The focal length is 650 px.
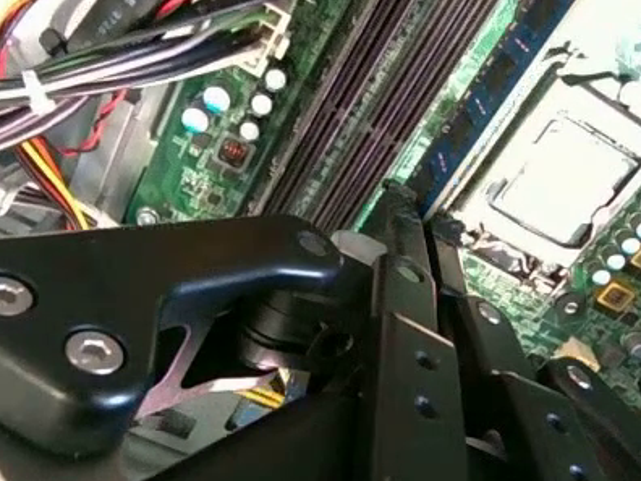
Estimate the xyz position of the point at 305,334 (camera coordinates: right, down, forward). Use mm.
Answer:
(-3, 16, 110)

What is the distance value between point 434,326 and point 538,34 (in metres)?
0.095

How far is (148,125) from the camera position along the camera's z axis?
211 mm

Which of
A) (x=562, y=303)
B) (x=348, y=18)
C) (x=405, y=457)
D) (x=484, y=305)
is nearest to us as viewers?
(x=405, y=457)

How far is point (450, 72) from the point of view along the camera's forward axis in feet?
0.617

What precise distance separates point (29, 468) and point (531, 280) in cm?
18.6

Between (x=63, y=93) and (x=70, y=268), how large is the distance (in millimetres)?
64

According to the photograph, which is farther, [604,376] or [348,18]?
[604,376]

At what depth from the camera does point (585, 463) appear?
0.270 ft

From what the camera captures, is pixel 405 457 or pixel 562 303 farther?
pixel 562 303

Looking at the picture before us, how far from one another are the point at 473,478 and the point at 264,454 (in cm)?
2.9

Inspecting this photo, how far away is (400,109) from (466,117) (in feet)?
0.082

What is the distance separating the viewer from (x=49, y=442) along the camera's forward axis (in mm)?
69

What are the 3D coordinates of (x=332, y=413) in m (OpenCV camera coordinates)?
(0.002, 0.023, 0.083)

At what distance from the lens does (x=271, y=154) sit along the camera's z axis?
0.661 ft

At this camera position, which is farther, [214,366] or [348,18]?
[348,18]

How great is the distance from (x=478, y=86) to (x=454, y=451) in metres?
0.126

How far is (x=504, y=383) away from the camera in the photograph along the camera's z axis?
0.096 meters

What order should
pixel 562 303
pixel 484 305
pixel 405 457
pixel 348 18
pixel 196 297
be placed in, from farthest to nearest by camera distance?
1. pixel 562 303
2. pixel 348 18
3. pixel 484 305
4. pixel 196 297
5. pixel 405 457

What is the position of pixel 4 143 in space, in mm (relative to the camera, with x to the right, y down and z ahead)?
(-69, -21, 146)

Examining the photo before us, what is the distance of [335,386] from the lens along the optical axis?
10.0cm

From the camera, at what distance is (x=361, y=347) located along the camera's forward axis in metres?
0.096

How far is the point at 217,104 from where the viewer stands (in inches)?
7.62
